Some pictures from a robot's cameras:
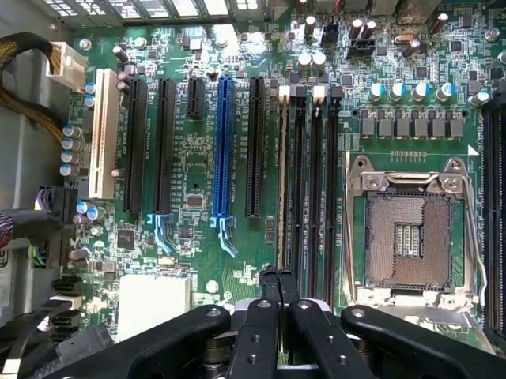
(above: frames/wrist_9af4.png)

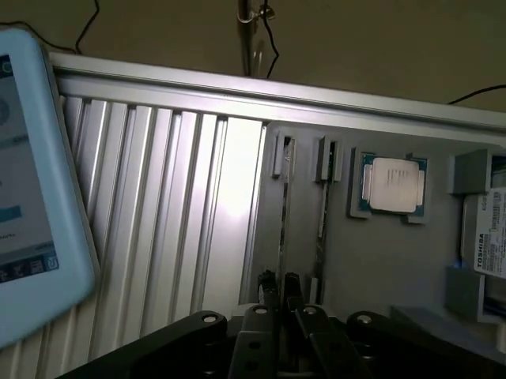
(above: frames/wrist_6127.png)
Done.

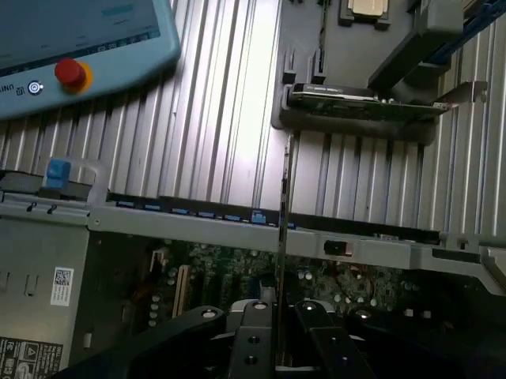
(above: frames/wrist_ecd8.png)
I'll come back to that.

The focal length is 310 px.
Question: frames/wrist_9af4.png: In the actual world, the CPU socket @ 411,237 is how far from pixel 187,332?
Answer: 153 millimeters

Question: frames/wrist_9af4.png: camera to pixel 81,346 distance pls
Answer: 156 millimeters

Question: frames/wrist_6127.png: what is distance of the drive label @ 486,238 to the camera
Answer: 222 millimeters

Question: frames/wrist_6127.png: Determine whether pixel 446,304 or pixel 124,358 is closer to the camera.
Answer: pixel 124,358

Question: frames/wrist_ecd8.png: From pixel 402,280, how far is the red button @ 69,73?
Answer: 444 millimeters

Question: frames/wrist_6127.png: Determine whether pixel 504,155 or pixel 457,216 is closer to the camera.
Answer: pixel 504,155

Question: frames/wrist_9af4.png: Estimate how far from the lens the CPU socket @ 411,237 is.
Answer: 189 millimeters

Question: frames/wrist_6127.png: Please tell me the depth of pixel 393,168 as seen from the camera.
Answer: 245 millimeters

